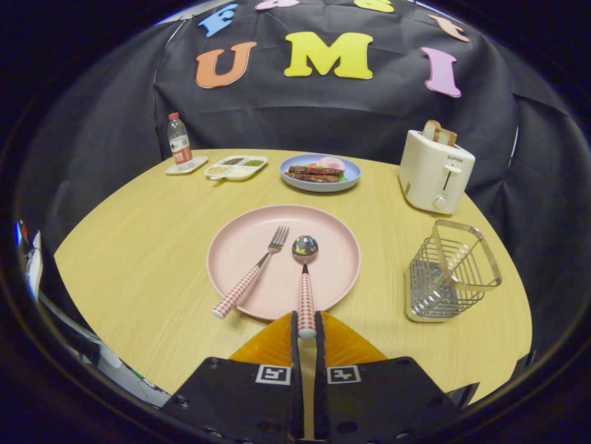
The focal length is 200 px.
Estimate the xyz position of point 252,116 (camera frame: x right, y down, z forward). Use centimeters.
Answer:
(-19.5, -51.2, 71.4)

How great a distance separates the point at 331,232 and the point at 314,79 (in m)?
0.707

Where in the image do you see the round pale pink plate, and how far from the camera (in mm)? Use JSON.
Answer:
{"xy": [333, 228], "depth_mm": 303}

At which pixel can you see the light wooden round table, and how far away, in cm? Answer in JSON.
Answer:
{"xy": [148, 271], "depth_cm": 23.3}

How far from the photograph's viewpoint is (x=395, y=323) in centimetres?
17.7

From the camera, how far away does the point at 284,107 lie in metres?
0.670

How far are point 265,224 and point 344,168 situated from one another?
1.024ft

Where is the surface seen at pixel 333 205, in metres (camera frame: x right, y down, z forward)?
(0.076, -0.039, 0.389)

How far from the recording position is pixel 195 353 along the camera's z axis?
14.0 cm

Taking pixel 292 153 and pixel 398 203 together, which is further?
pixel 292 153

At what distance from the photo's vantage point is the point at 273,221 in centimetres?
32.8

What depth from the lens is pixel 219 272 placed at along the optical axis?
0.769 ft

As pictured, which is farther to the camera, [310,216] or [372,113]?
[372,113]

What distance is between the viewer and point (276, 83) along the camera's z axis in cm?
60.6

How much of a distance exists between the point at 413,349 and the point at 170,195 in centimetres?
57.4

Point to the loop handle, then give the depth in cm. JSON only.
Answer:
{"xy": [449, 272], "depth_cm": 12.6}

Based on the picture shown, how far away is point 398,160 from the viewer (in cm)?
70.1

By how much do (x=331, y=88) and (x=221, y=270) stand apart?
30.54 inches

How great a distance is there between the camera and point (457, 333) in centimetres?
14.1

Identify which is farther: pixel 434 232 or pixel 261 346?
pixel 434 232
